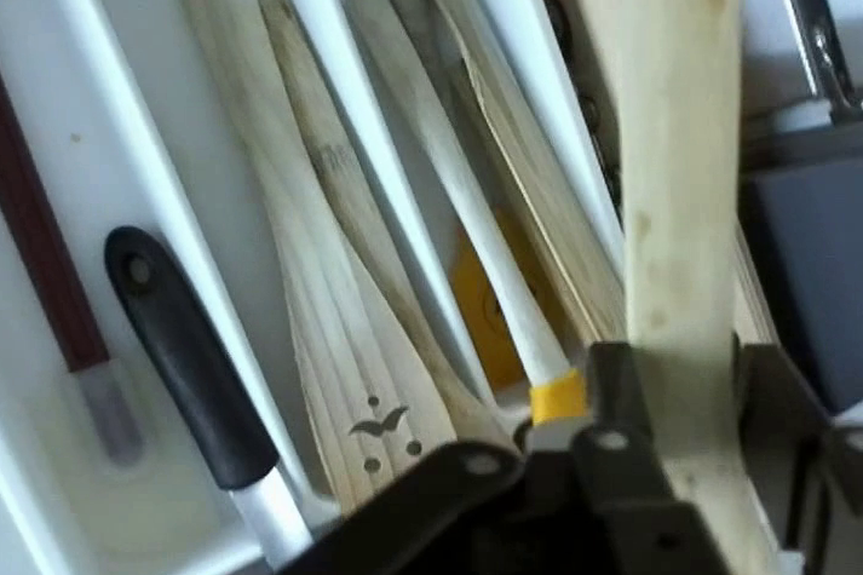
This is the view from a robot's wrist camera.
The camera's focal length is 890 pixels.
Question: need width of the black handle seen at (162, 308)
Answer: It's about 0.027 meters across.

